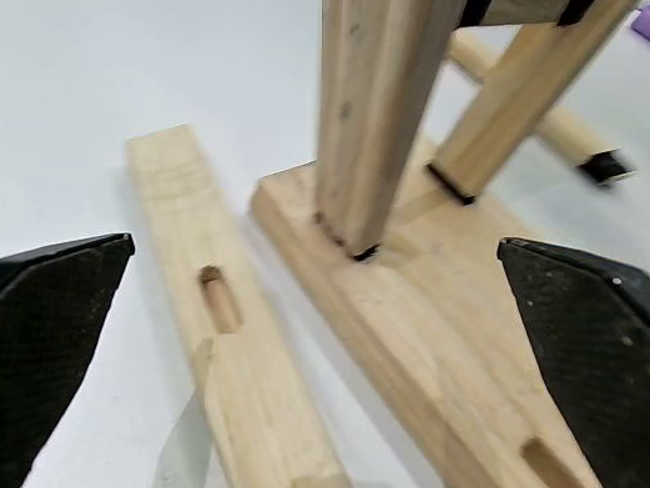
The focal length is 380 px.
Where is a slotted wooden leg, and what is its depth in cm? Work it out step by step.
Location: (206, 333)
Edge pixels: (185, 350), (270, 312)
Apparent size = √((270 − 185)² + (350 − 312)²) = 93 px
Real size ≈ 3.4 cm
Depth = focal length × real size / apparent size = 380 × 3.4 / 93 = 13.9 cm
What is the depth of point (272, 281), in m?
0.190
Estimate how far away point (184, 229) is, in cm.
17.1
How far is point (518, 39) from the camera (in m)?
0.181
